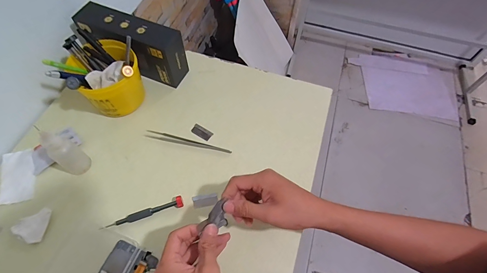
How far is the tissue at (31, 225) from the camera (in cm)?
39.9
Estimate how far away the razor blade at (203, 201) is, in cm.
43.1
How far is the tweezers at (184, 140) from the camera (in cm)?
47.7
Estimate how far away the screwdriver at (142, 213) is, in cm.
41.0
